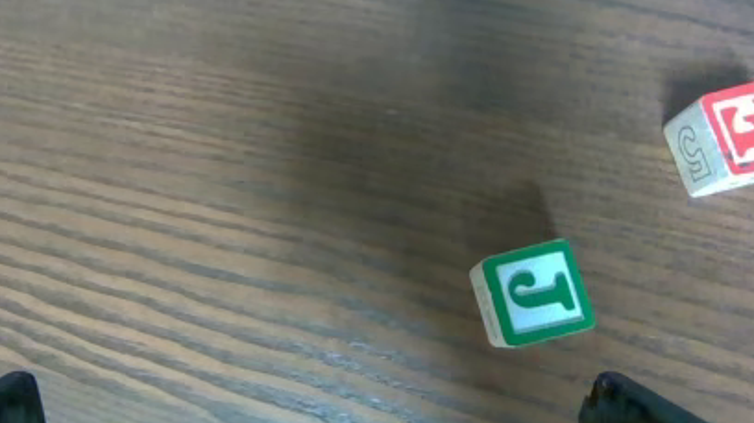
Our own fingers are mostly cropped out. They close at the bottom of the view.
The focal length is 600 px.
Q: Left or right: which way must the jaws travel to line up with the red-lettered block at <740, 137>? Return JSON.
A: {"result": "right"}
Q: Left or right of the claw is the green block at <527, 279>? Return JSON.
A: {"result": "right"}
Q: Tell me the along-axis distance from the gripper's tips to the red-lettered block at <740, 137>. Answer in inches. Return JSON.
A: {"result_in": 4.6}
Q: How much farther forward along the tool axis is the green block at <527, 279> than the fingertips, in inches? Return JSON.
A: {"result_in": 3.7}
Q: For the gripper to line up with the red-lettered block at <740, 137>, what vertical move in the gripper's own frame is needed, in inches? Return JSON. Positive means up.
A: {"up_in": 0.1}
